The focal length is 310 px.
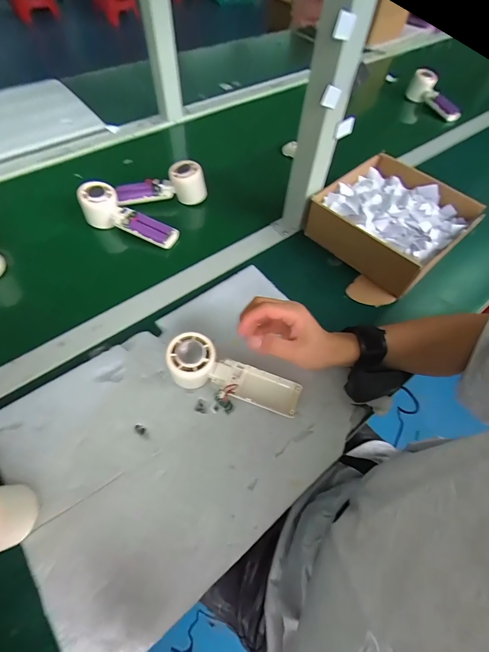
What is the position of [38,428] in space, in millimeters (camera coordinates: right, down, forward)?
(-234, 116, 351)

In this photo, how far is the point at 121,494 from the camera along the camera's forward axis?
1.057 ft

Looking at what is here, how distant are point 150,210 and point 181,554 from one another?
1.738ft

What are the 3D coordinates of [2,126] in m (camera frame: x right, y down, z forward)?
(-0.546, -0.449, 0.696)

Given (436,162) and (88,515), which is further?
(436,162)

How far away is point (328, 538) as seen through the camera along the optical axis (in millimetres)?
327

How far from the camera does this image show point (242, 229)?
61.5 centimetres

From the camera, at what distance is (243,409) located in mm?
369

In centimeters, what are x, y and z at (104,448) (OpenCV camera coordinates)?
(-15.7, 13.7, 34.6)

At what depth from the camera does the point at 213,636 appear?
1.463ft

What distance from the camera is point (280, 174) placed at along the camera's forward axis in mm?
724

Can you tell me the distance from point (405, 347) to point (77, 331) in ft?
1.429

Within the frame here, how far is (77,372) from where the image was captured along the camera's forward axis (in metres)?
0.388

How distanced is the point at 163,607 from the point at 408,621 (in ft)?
0.697

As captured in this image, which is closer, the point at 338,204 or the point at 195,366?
the point at 195,366

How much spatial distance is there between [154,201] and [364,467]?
56.6 centimetres

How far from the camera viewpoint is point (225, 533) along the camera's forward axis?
1.016 ft

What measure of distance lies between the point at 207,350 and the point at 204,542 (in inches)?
7.60

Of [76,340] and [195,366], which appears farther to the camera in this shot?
[76,340]

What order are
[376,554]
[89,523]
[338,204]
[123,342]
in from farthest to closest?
1. [338,204]
2. [123,342]
3. [89,523]
4. [376,554]

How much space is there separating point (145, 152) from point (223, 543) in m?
0.743

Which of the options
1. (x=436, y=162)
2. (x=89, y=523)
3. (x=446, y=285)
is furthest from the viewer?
(x=446, y=285)

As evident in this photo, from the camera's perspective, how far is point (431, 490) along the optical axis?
0.266 meters
